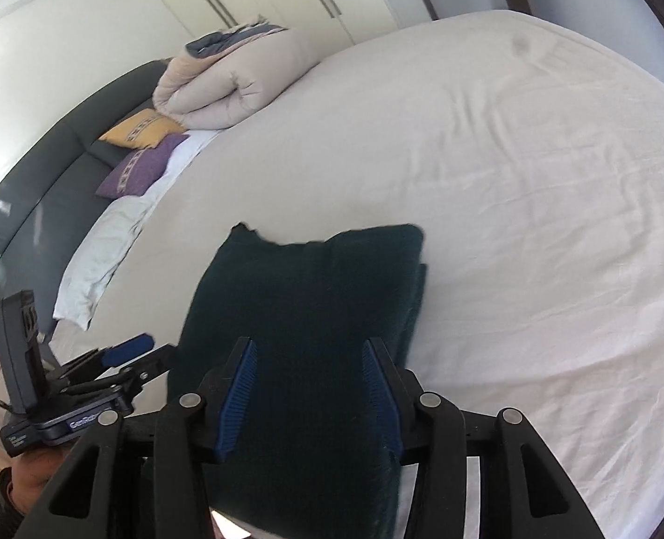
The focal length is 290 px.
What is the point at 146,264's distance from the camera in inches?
22.29

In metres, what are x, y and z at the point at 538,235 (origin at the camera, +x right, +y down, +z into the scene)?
(0.183, -0.032, 0.205)

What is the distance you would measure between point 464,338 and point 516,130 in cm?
29.1

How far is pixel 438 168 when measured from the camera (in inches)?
12.44

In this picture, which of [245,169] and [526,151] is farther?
[245,169]

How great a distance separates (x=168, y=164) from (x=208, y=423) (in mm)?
1415

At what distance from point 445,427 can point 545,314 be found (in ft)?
0.529

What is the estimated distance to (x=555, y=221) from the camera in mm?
201

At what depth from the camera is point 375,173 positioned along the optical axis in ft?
1.192

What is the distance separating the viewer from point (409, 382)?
0.301ft

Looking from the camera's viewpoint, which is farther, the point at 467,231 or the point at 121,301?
the point at 121,301

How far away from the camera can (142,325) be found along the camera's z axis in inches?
16.50

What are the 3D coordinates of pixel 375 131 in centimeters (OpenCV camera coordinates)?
(7.4, -22.6, 43.0)

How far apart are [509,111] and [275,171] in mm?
412

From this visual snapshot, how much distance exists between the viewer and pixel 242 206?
18.89 inches

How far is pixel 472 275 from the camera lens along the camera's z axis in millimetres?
221

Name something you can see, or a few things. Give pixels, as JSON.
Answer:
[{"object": "dark headboard", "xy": [37, 176]}]

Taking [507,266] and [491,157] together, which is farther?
[491,157]
